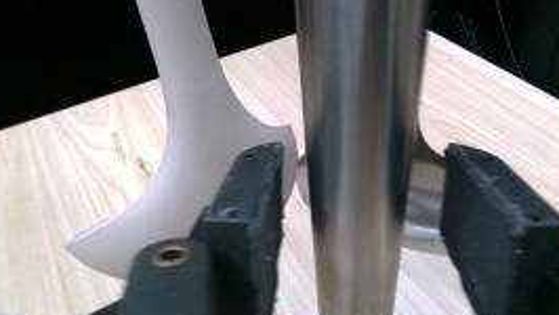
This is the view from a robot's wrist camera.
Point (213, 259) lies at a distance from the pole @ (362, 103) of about 3.3 centimeters.
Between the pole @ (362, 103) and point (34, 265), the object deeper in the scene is point (34, 265).
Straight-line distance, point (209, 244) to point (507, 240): 4.5 centimeters.
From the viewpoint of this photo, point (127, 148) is 39.0 centimeters away.
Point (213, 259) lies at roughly 7.0 centimeters from the camera.
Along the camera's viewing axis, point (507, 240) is 6.7 centimeters out.
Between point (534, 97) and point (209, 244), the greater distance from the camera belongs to point (534, 97).
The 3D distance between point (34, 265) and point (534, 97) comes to 41.3 centimeters.
